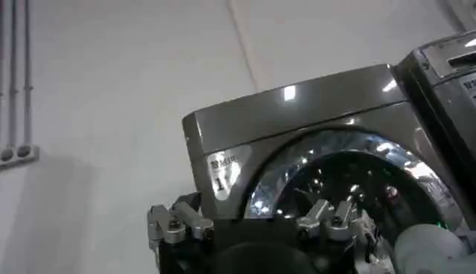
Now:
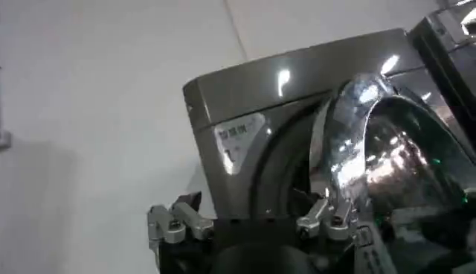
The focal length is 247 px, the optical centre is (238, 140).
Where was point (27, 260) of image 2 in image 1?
[49, 263]
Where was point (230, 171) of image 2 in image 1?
[220, 199]
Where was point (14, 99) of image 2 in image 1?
[43, 116]
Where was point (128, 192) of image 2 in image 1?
[138, 204]
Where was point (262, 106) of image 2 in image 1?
[252, 137]
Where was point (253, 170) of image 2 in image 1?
[240, 197]
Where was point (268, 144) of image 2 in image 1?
[253, 174]
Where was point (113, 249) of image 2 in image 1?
[123, 256]
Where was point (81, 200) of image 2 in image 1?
[96, 210]
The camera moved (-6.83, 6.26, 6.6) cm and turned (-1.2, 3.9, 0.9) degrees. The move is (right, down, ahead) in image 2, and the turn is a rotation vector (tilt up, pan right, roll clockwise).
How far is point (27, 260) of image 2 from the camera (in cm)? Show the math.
In image 1: (49, 263)
Lens distortion: small
With the camera's turn undone = (49, 263) rotated by (1.2, -3.9, -0.9) degrees = (25, 267)
Parallax in y = 267 - 260 = 7 px, too small to triangulate
Estimated depth ~ 104.0 cm
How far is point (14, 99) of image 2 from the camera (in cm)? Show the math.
In image 1: (43, 116)
Lens distortion: small
With the camera's turn undone = (43, 116) rotated by (1.2, -3.9, -0.9) degrees = (13, 113)
Parallax in y = 113 - 99 = 14 px
Pixels from centre = 113 - 140 = -27 px
Depth = (focal length * move down - pixels from centre * move ahead) / parallax = (247 * 6.26 - (-27) * 6.6) / 14 = (1546.22 - (-178.2)) / 14 = 1724.42 / 14 = 123.2 cm
